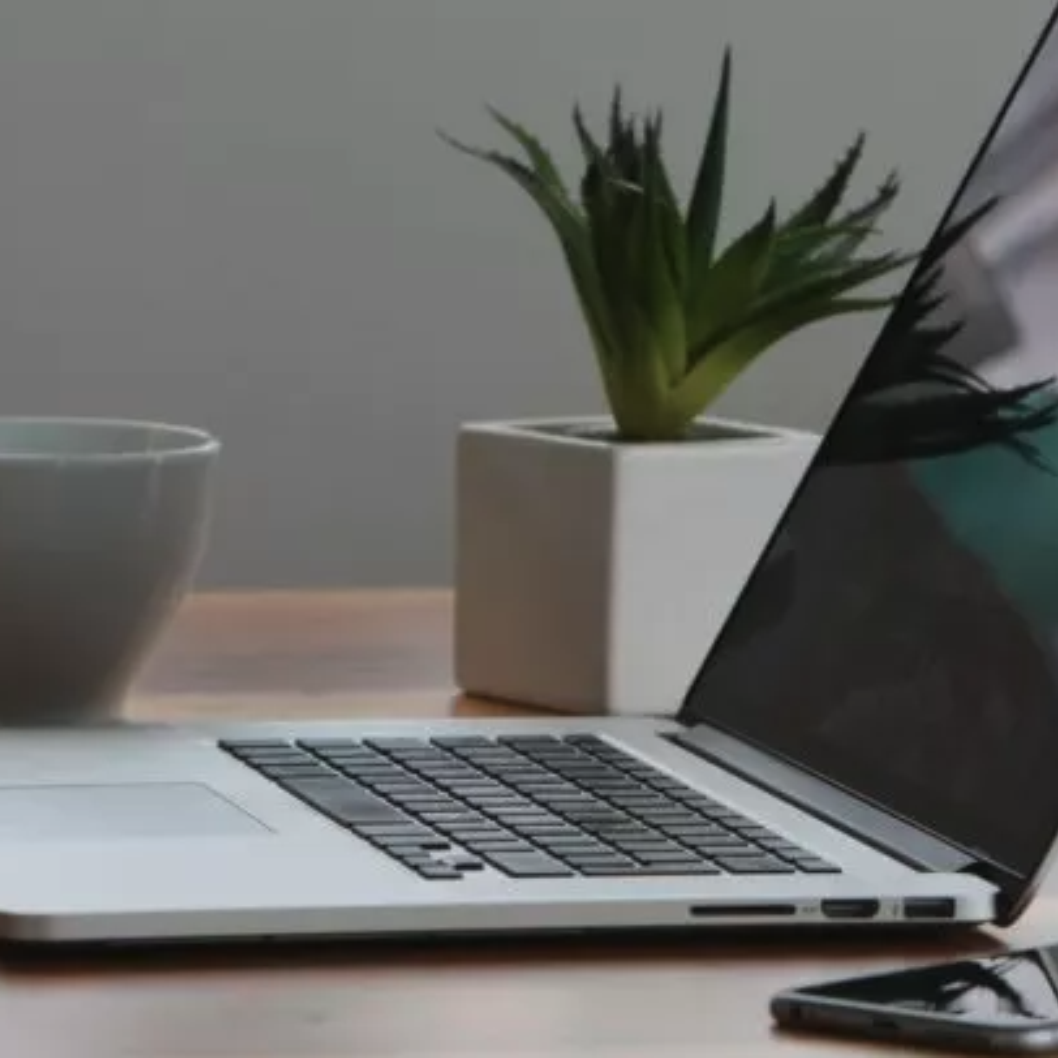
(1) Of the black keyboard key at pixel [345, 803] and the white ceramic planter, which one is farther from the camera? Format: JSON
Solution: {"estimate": "white ceramic planter"}
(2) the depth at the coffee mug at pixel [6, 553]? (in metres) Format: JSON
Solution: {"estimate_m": 1.24}
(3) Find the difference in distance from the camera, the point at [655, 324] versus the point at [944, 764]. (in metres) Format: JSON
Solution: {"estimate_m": 0.23}
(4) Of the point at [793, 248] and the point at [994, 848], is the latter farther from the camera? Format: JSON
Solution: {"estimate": false}
